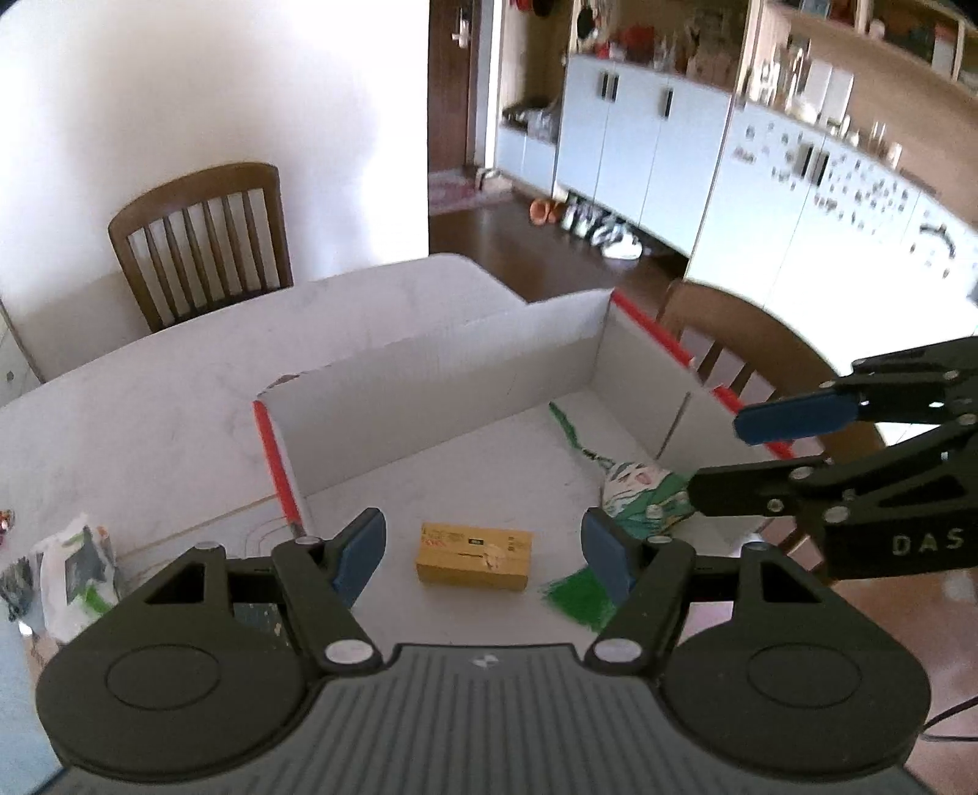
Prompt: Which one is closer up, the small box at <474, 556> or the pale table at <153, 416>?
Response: the small box

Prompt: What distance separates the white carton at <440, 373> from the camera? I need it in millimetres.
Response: approximately 319 millimetres

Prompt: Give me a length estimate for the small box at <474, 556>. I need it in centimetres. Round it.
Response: approximately 7 centimetres

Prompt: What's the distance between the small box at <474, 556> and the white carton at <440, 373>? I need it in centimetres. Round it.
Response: approximately 13 centimetres

